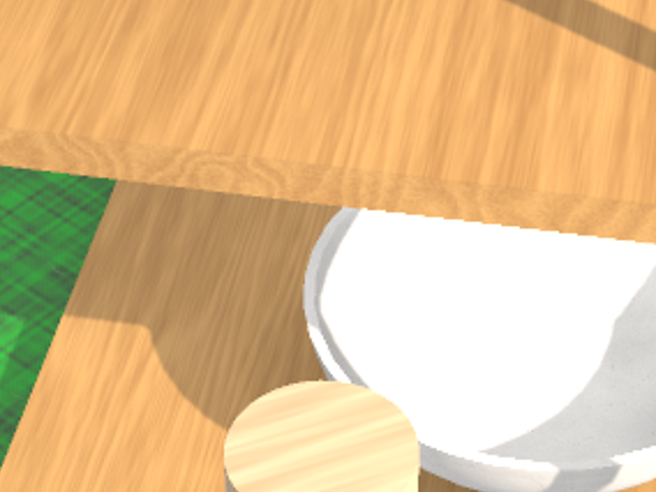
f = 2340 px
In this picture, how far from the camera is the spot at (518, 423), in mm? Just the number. 661
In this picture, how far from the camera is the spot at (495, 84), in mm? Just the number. 495
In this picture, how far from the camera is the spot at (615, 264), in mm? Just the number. 696
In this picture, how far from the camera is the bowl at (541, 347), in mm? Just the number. 683
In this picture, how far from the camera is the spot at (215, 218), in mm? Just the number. 733
